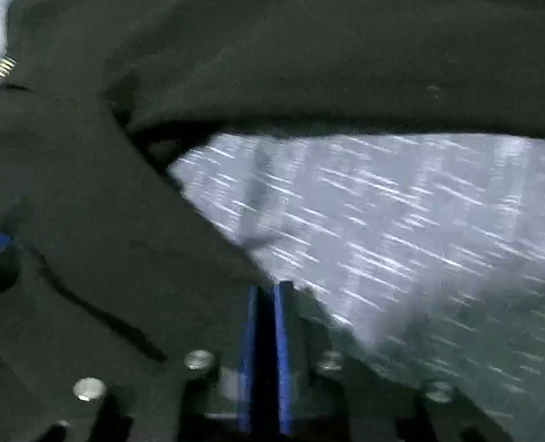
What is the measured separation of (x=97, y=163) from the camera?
16.9cm

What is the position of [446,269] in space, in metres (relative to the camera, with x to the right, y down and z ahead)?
(0.063, 0.018, 0.116)

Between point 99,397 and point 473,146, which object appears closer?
point 99,397

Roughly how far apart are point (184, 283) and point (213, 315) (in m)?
0.019

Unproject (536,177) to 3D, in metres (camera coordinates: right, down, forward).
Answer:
(0.104, -0.015, 0.109)

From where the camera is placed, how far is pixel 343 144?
0.138 m

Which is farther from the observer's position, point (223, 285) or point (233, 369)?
point (223, 285)

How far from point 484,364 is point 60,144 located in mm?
243

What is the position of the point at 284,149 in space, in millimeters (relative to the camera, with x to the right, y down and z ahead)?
(5, -30, 146)

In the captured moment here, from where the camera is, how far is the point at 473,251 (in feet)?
0.374

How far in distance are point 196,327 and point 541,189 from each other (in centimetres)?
14.9

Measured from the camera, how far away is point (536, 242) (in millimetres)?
105

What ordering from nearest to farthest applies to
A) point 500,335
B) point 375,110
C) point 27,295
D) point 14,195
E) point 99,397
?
point 99,397 < point 500,335 < point 375,110 < point 27,295 < point 14,195

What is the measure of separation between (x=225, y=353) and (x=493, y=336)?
0.095 m

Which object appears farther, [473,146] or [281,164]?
[281,164]

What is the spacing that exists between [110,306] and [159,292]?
0.028 meters

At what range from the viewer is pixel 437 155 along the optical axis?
0.124 meters

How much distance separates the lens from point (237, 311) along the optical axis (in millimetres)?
104

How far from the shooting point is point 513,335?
0.333 feet

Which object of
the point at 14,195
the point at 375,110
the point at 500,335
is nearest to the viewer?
the point at 500,335

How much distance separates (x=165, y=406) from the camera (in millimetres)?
64

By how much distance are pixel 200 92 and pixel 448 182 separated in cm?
11.2

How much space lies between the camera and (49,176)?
0.590ft
